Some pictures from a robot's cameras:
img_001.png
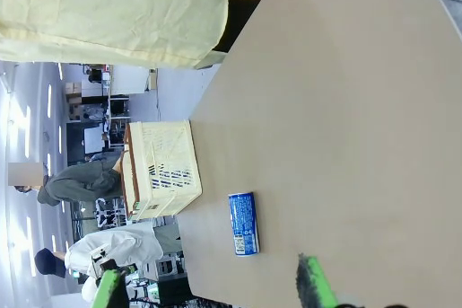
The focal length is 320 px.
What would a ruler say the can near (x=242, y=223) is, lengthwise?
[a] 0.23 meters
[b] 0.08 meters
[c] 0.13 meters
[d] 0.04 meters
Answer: c
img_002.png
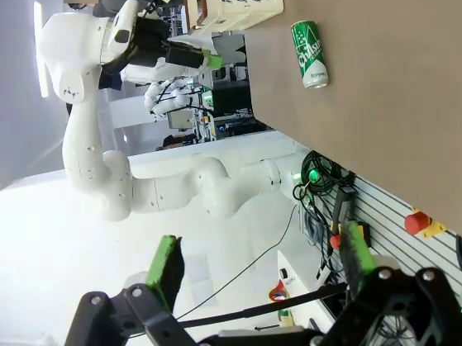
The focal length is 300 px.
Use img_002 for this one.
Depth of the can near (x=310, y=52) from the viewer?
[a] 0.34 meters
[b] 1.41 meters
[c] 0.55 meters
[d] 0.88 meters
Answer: c
